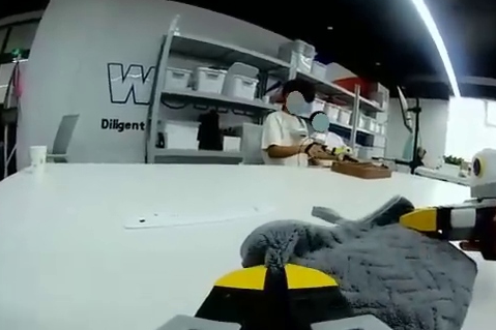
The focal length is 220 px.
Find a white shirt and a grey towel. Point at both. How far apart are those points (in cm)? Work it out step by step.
White shirt: at (285, 129), depth ≈ 155.5 cm
Grey towel: at (407, 277), depth ≈ 13.3 cm
Offset in the image plane ≈ 36.4 cm
Depth offset = 155.5 - 13.3 = 142.2 cm
Distance = √(offset in the image plane² + depth offset²) = √(36.4² + 142.2²) = 146.8 cm
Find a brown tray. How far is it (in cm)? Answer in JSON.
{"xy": [358, 169], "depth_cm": 109.7}
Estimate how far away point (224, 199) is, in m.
0.492
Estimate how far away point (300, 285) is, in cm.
9.1
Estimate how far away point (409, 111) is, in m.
1.769
